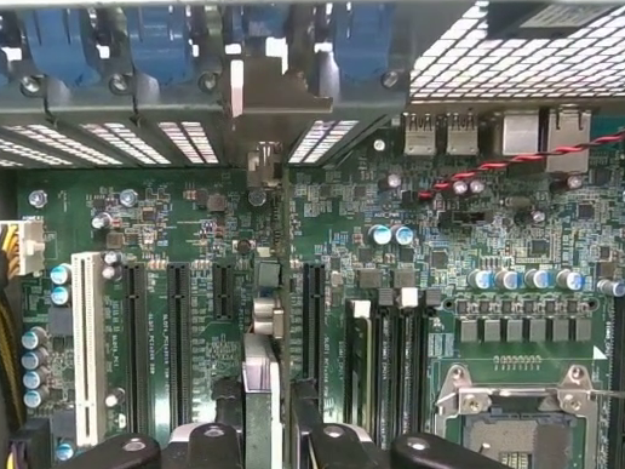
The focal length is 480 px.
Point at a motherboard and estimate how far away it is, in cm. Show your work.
Location: (448, 312)
Endpoints: (26, 332), (615, 319)
Apparent size = √((615 - 26)² + (332 - 319)²) = 589 px
Actual size ≈ 27.2 cm
Depth = focal length · actual size / apparent size = 480 · 27.2 / 589 = 22.2 cm
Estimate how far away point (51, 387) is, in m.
0.223
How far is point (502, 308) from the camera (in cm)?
21.8
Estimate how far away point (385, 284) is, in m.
0.219
